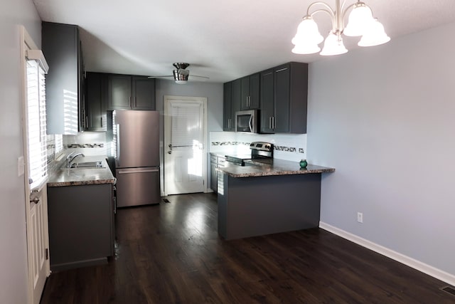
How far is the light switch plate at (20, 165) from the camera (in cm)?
186.7
